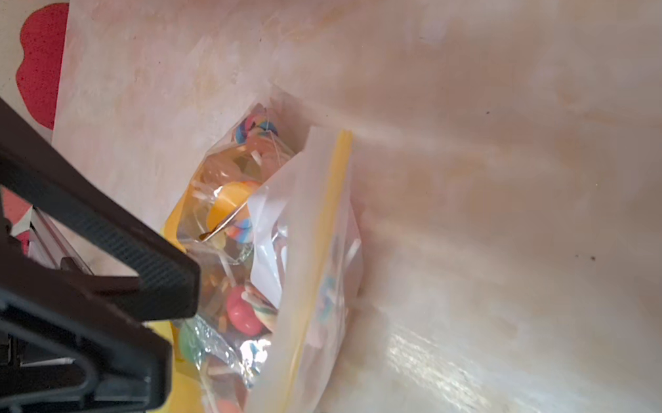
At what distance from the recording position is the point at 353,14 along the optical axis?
0.726 feet

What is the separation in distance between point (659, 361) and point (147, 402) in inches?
5.53

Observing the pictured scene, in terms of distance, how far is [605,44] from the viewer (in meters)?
0.15

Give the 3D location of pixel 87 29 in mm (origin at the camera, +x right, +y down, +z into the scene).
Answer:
(-304, -206, 503)

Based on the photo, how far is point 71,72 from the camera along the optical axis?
0.54m

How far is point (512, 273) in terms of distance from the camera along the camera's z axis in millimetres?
168

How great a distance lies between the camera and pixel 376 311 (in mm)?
204

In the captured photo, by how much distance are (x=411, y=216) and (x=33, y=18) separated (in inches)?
26.00

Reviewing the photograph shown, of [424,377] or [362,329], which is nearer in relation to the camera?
[424,377]

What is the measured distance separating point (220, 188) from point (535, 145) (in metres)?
0.13

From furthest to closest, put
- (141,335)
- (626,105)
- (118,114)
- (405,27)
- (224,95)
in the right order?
(118,114) > (224,95) > (405,27) > (626,105) > (141,335)

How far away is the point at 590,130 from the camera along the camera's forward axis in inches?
6.10

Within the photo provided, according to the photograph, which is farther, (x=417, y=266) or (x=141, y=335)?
(x=417, y=266)

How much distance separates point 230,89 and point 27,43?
502mm

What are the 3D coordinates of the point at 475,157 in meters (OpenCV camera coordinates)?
(0.053, -0.018, 0.179)

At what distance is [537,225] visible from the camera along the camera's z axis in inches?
6.45

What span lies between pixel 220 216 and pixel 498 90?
123mm

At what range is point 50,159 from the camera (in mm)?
94

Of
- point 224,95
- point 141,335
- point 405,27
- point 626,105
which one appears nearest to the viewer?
point 141,335

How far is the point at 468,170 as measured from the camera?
18.0 centimetres

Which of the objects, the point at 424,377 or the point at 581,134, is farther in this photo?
the point at 424,377

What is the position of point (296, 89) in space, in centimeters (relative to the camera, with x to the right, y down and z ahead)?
(-2.1, -6.1, 24.5)

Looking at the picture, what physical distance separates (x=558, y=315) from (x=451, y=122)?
0.07 metres
